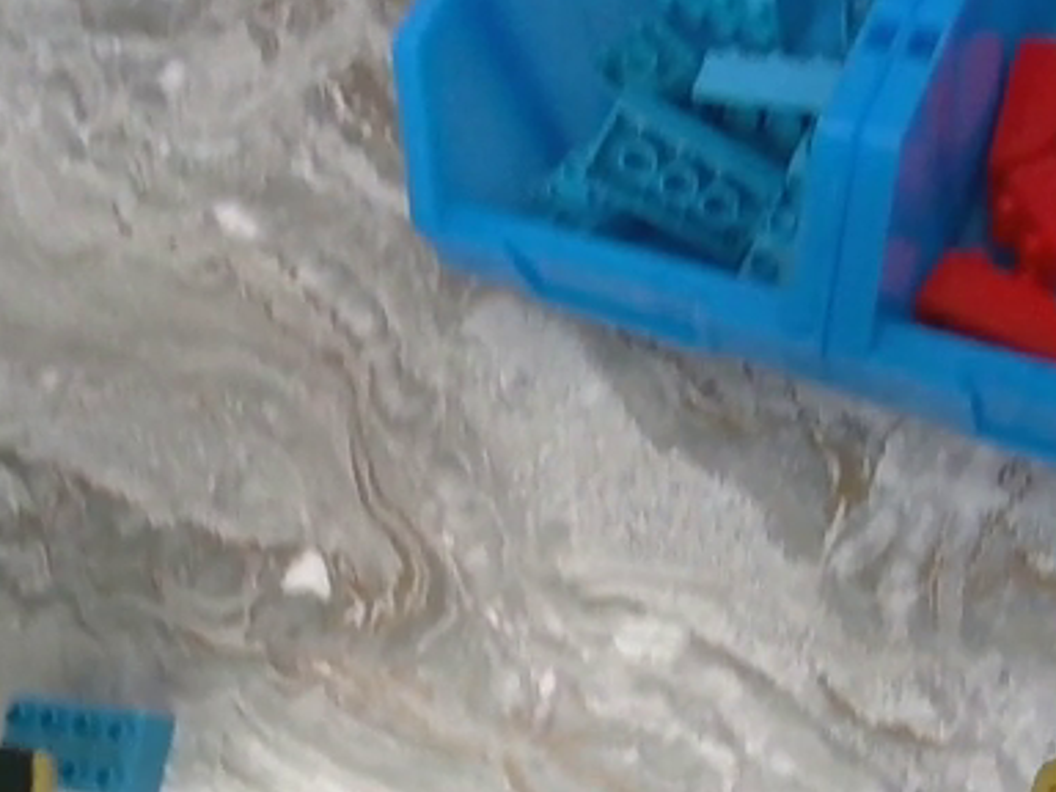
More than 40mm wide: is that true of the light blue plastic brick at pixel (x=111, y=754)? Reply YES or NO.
NO.
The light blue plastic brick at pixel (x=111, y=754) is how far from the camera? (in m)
About 0.386m.
